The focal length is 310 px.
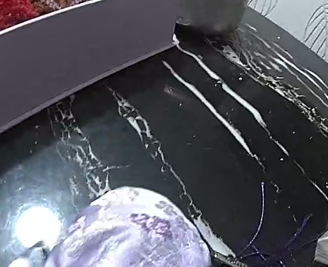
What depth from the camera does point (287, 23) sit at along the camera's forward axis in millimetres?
459

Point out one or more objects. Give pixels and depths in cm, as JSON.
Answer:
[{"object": "lavender box", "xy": [16, 71], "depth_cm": 14.8}]

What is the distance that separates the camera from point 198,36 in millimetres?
285

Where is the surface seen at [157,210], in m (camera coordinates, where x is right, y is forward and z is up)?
(-0.002, 0.098, -0.024)

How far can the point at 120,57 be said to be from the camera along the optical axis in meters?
0.212

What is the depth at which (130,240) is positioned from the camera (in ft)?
0.282

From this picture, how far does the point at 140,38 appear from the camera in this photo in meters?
0.219

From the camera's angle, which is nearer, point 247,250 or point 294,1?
point 247,250

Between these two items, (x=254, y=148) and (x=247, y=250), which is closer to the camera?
(x=247, y=250)

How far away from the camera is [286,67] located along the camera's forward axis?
0.916 ft

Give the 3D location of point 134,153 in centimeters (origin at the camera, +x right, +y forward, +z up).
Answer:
(-1.6, 16.6, -1.1)

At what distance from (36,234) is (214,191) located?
0.090 metres

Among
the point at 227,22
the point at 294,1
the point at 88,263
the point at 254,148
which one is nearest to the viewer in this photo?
the point at 88,263

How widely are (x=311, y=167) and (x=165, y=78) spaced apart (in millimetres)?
116

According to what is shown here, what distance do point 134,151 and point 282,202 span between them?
0.086m

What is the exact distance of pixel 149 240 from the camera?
0.288 feet

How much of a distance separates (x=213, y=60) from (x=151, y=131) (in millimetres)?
107

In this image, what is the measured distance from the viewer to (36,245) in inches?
4.65
